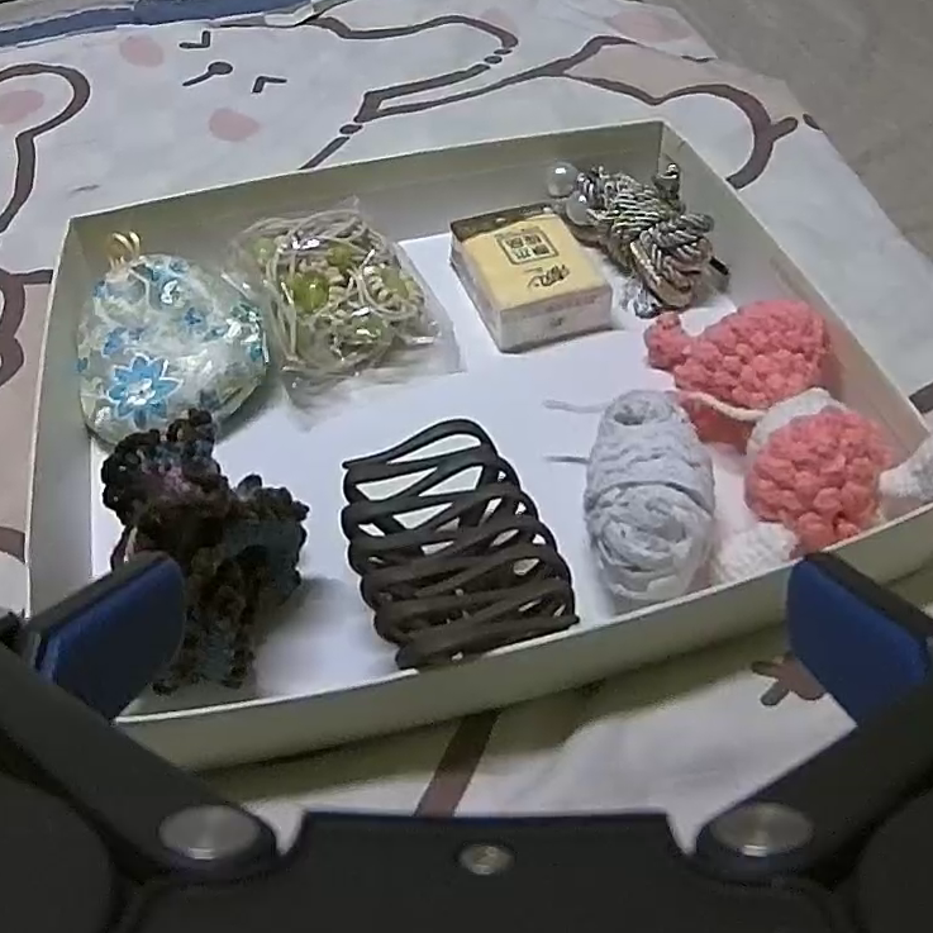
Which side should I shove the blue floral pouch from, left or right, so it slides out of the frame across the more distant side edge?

left

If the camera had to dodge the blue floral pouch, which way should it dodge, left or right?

right

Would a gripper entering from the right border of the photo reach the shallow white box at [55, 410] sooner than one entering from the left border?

no

